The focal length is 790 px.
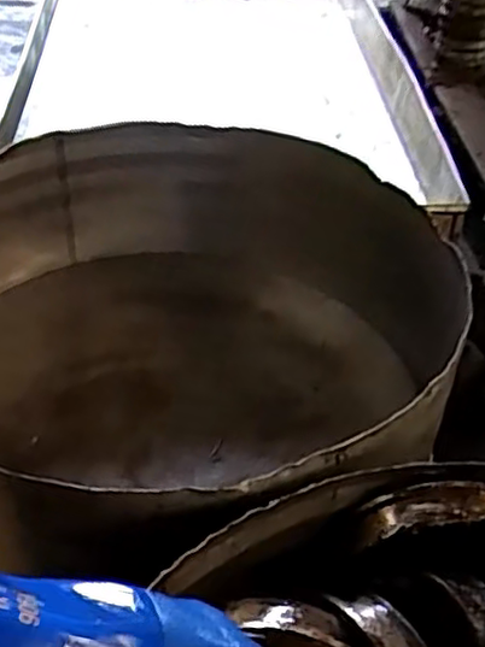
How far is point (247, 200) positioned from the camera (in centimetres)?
104.7

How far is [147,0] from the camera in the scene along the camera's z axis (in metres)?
2.149

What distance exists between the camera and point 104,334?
100.8 cm

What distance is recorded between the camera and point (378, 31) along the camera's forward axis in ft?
5.559

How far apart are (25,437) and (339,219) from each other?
45.0 cm

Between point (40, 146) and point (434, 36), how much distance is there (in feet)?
3.883

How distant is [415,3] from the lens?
1.841 m

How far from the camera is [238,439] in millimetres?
834

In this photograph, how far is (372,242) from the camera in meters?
0.952

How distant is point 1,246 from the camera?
1006 millimetres

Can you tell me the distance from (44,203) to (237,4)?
52.30 inches

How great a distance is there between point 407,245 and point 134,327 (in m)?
0.357

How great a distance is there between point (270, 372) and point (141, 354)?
16.9cm

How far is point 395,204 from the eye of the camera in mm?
903

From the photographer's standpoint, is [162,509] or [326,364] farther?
[326,364]

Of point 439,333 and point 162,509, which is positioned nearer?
point 162,509

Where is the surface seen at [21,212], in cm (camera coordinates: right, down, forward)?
(-27.9, -13.8, 99.4)

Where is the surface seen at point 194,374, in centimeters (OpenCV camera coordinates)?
(-5.8, 6.3, 95.2)

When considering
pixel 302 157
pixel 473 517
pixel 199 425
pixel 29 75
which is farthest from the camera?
pixel 29 75

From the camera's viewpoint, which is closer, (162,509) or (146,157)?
(162,509)

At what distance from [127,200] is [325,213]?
0.265 m

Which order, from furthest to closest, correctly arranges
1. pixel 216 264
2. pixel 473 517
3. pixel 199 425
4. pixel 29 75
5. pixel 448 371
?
1. pixel 29 75
2. pixel 216 264
3. pixel 199 425
4. pixel 448 371
5. pixel 473 517

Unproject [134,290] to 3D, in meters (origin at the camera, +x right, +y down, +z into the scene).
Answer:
(-0.147, -0.042, 1.069)
